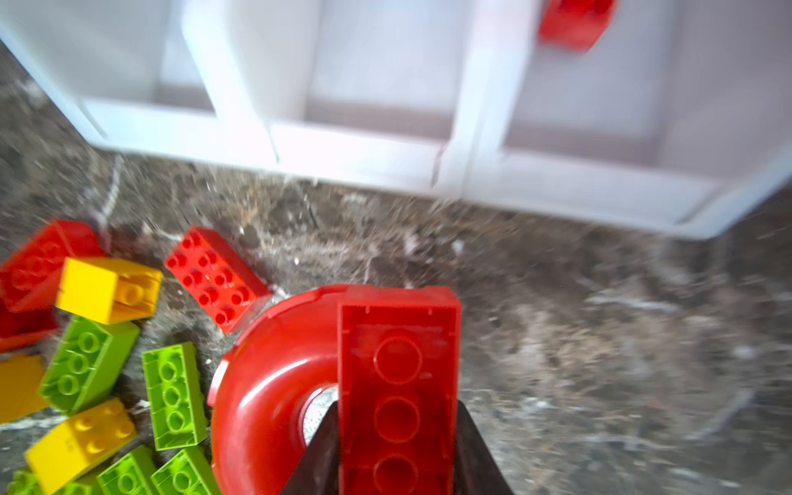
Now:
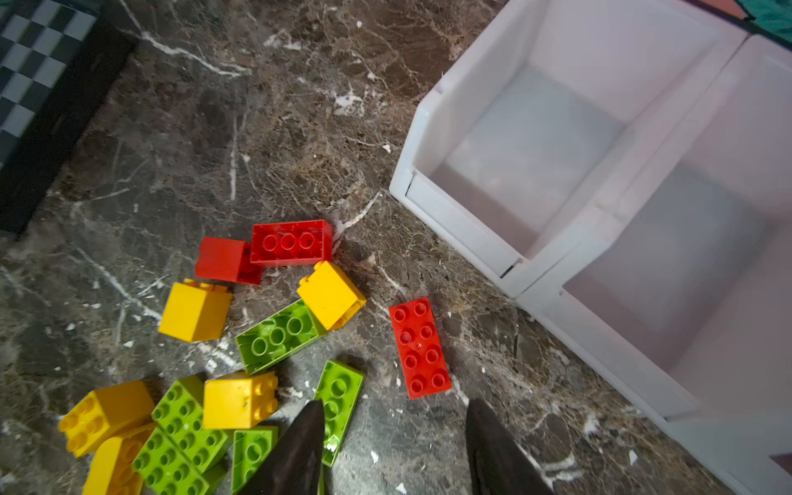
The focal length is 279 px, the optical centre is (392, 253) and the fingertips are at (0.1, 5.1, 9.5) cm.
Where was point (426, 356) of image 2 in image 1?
[216, 284]
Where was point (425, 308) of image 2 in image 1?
[195, 239]
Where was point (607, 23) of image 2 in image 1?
out of view
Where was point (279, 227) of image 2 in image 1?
[19, 257]
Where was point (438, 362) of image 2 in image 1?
[229, 281]
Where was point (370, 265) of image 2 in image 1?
[148, 236]
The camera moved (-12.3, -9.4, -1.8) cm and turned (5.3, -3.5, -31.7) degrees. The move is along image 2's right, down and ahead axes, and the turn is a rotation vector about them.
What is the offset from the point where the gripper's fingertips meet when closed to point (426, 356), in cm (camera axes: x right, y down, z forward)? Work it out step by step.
Match in image 1: (216, 284)
Lens distortion: small
Without the rotation = (216, 284) rotated by (-5.3, 3.5, 31.7) degrees = (241, 218)
Parallax in x = 241 − 426 = -185 px
Pixels from centre = 241 − 392 = -151 px
Depth = (focal length × move right − pixels from centre × move ahead) / parallax = (279 × (-12.3) − (-151) × (-1.8)) / (-185) = (-3431.7 − 271.8) / (-185) = -3703.5 / (-185) = 20.0 cm
Right of the camera ≈ 2.4 cm
Down from the camera ≈ 6.9 cm
Offset = (right, down, depth) − fingertips = (2.4, 6.9, 20.0) − (0.1, 5.1, 9.5) = (2.3, 1.8, 10.5) cm
Is that point where the fingertips would close? no
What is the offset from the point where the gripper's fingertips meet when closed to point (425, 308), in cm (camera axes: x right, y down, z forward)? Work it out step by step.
Match in image 1: (195, 239)
Lens distortion: small
Without the rotation = (195, 239) rotated by (-5.3, 3.5, 31.7) degrees = (249, 172)
Parallax in x = 249 − 425 = -176 px
Pixels from centre = 249 − 392 = -143 px
Depth = (focal length × move right − pixels from centre × move ahead) / parallax = (279 × (-12.3) − (-143) × (-1.8)) / (-176) = (-3431.7 − 257.4) / (-176) = -3689.1 / (-176) = 21.0 cm
Right of the camera ≈ 2.5 cm
Down from the camera ≈ 3.8 cm
Offset = (right, down, depth) − fingertips = (2.5, 3.8, 21.0) − (0.1, 5.1, 9.5) = (2.4, -1.3, 11.5) cm
Is that point where the fingertips would close? no
